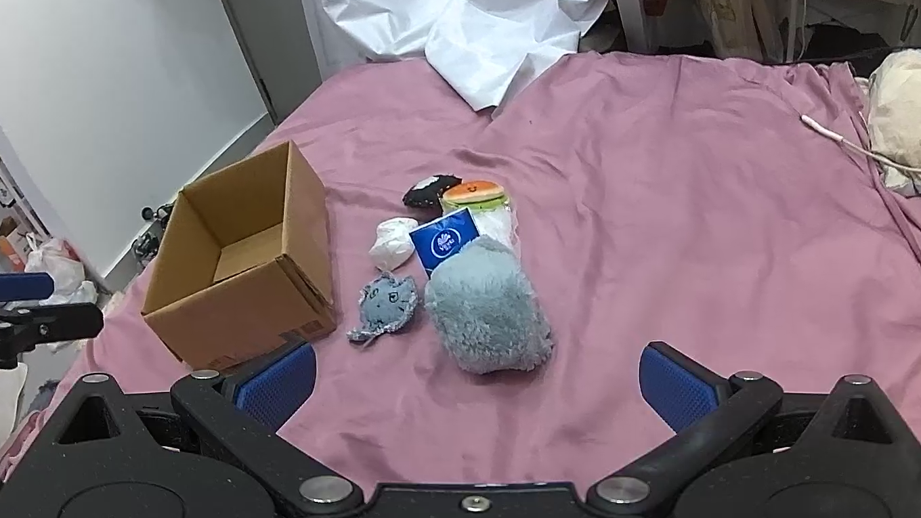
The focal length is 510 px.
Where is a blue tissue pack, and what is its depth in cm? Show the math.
Location: (441, 238)
Edge pixels: (418, 253), (475, 226)
Size in pixels = √((475 − 418)² + (253 − 226)²) = 63 px
Physical size ≈ 5.0 cm
Depth = focal length × physical size / size in pixels = 510 × 5.0 / 63 = 40.5 cm
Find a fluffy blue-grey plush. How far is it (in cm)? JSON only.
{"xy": [482, 306], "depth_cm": 30.9}
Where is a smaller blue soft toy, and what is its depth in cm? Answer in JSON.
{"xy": [388, 300], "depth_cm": 39.6}
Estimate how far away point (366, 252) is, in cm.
48.6
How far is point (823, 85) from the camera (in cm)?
50.4
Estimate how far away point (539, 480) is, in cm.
27.4
